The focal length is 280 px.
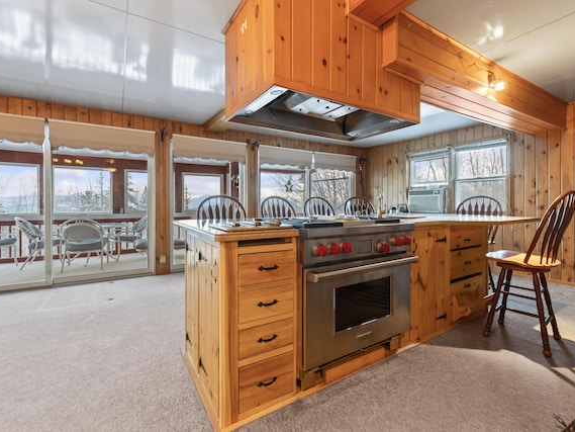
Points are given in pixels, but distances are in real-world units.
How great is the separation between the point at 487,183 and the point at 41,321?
19.2 ft

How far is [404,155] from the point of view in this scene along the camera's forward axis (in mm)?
5411

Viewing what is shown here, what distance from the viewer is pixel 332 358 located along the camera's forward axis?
1.57 meters

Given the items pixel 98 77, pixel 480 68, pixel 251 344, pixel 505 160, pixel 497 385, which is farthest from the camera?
pixel 505 160

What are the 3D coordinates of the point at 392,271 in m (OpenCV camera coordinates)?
(0.70, 0.37, 1.83)

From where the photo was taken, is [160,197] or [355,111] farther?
[160,197]

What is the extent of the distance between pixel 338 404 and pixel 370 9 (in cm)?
230

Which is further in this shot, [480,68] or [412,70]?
[480,68]

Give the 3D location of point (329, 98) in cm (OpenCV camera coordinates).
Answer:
(27, -74, 173)

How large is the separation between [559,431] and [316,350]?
1.13 m

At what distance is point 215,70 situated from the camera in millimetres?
2805

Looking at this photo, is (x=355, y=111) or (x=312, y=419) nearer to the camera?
(x=312, y=419)

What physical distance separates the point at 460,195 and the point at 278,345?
4.53m

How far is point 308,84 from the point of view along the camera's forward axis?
1.63 metres

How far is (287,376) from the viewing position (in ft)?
4.68

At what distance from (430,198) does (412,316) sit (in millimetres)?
3541

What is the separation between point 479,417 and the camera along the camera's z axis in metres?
1.33

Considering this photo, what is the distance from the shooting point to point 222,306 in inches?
48.1

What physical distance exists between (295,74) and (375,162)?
4.87 meters

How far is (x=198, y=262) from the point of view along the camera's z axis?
1.56 metres

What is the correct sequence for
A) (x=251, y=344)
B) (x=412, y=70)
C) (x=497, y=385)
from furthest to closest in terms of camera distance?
(x=412, y=70) → (x=497, y=385) → (x=251, y=344)

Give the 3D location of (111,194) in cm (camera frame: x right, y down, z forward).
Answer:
(-398, -48, 635)

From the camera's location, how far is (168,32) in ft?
7.25
